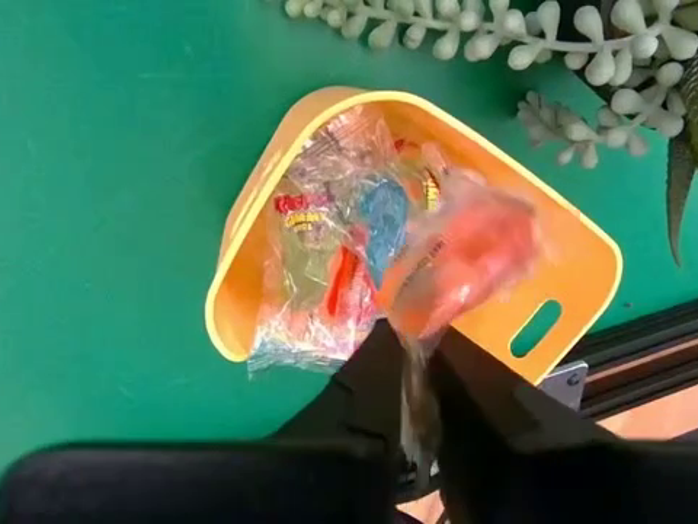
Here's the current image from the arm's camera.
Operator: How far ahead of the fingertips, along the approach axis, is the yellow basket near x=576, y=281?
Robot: 9.3 centimetres
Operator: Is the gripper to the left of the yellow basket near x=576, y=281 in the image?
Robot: yes
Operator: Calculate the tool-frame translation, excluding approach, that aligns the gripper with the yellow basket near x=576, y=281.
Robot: 8.0 centimetres right, 2.5 centimetres down
